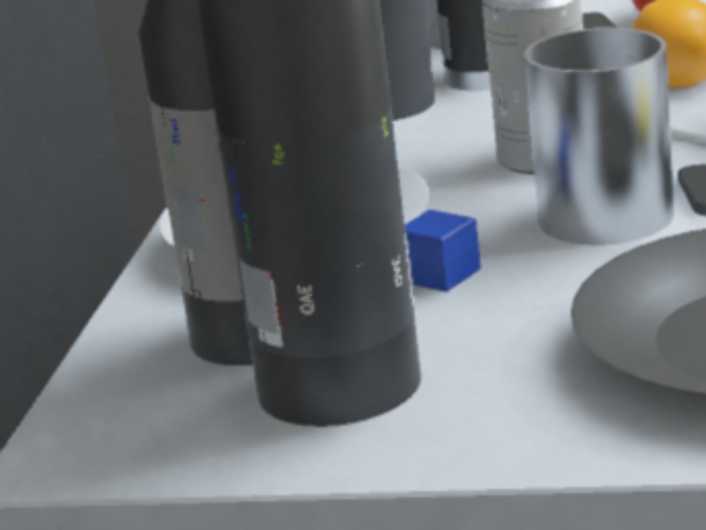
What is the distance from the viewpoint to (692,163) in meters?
1.19

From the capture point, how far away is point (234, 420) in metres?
0.94

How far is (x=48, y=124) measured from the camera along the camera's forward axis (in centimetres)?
175.6

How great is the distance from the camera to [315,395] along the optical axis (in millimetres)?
918

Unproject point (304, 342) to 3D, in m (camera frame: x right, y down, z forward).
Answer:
(-0.024, 0.039, 0.906)

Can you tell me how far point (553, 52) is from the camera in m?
1.12

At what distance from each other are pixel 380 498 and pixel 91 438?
0.17 meters

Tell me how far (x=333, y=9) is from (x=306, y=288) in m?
0.14

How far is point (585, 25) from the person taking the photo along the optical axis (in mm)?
1480

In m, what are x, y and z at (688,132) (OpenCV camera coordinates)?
(0.233, -0.092, 1.224)

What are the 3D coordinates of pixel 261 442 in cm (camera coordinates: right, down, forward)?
(-4.6, 9.0, 91.9)

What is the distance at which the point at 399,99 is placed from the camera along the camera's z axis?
1.33 m

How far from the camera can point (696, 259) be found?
1018 millimetres

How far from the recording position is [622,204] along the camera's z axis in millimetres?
1078
